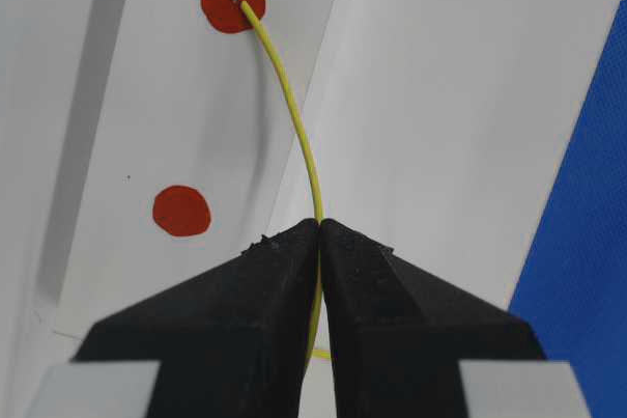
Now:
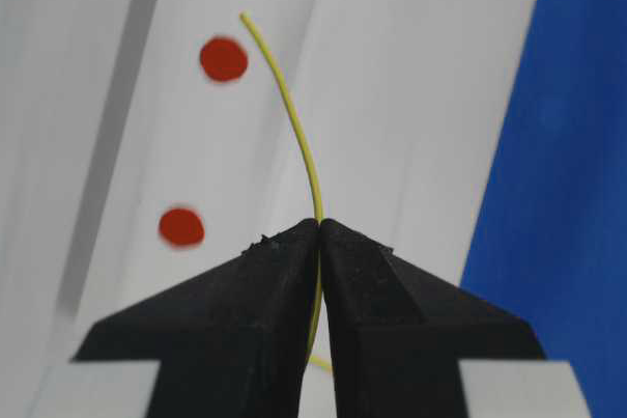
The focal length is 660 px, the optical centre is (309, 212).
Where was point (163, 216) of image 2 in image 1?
[159, 197]
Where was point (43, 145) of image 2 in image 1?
[7, 99]
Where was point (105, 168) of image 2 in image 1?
[86, 129]
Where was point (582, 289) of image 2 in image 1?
out of view
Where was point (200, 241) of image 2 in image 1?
[205, 229]
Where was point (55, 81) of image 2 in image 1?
[18, 16]
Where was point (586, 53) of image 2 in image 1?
out of view
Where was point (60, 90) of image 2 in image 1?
[26, 29]
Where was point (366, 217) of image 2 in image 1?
[411, 194]
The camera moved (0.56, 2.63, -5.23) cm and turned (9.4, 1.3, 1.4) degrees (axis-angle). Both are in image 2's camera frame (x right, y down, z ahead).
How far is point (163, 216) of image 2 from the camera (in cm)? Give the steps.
Match in image 1: (159, 197)
Lens distortion: small
With the camera's turn undone = (159, 197) rotated by (-9.4, -1.3, -1.4) degrees = (143, 310)
Disparity in y = 310 - 216 = 94 px
Pixels from centre = 310 - 212 = 98 px
Depth = (focal length * move down - pixels from centre * move ahead) / disparity = (660 * 2.63 - 98 * (-5.23)) / 94 = (1735.8 - (-512.54)) / 94 = 2248.34 / 94 = 23.9 cm
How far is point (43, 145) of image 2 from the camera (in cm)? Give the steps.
Match in image 1: (7, 99)
Lens distortion: small
With the camera's turn undone = (7, 99) rotated by (-9.4, -1.3, -1.4) degrees = (-8, 215)
Disparity in y = 215 - 145 = 70 px
Pixels from centre = 215 - 212 = 3 px
Depth = (focal length * move down - pixels from centre * move ahead) / disparity = (660 * 2.63 - 3 * (-5.23)) / 70 = (1735.8 - (-15.69)) / 70 = 1751.49 / 70 = 25.0 cm
